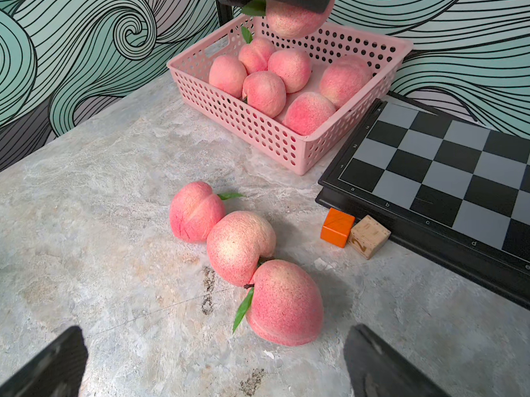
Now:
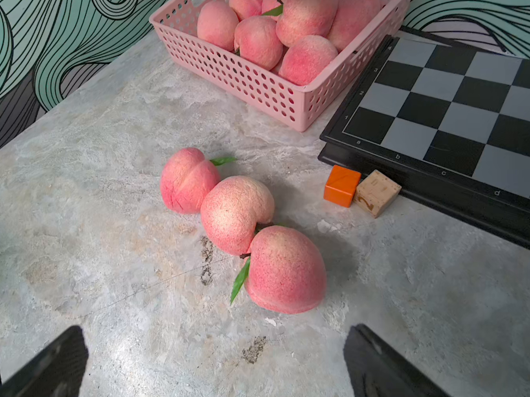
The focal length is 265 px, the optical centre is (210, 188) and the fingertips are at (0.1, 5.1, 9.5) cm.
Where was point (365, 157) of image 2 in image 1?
[358, 203]
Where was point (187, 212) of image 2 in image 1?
[192, 241]
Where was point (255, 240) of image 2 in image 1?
[258, 271]
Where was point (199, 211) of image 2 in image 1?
[205, 241]
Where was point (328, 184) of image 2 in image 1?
[325, 225]
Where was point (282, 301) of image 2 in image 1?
[283, 332]
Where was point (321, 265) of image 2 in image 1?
[319, 300]
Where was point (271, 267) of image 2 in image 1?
[274, 297]
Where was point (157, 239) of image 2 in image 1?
[160, 266]
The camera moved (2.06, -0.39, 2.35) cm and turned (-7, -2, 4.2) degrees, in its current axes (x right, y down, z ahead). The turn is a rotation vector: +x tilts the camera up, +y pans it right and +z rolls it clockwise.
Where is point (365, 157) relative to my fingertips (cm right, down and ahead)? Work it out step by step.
In image 1: (358, 203)
Lens distortion: small
Without the rotation = (358, 203) rotated by (7, 2, -4.2) degrees = (370, 159)
Disparity in x = 370 − 365 = 5 px, too small to triangulate
Depth by eye ≈ 28.2 cm
Right of the camera ≈ 16.5 cm
Down from the camera ≈ -3.1 cm
From the fingertips = (right, down, depth) − fingertips = (16.5, -3.1, 28.2) − (0.1, 5.1, 9.5) = (16.4, -8.2, 18.7) cm
Is that point where the fingertips would close? no
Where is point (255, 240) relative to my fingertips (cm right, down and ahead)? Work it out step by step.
In image 1: (258, 271)
Lens distortion: small
Without the rotation = (258, 271) rotated by (7, 2, -4.2) degrees = (271, 233)
Disparity in x = 271 − 255 = 16 px
Pixels from centre = 271 − 210 = 61 px
Depth = (focal length × move right − pixels from centre × move ahead) ÷ disparity = (265 × 2.06 − 61 × 2.35) ÷ 16 = (545.9 − 143.35) ÷ 16 = 402.55 ÷ 16 = 25.2 cm
Right of the camera ≈ 4.3 cm
Down from the camera ≈ 4.5 cm
From the fingertips = (right, down, depth) − fingertips = (4.3, 4.5, 25.2) − (0.1, 5.1, 9.5) = (4.2, -0.6, 15.7) cm
Is that point where the fingertips would close? no
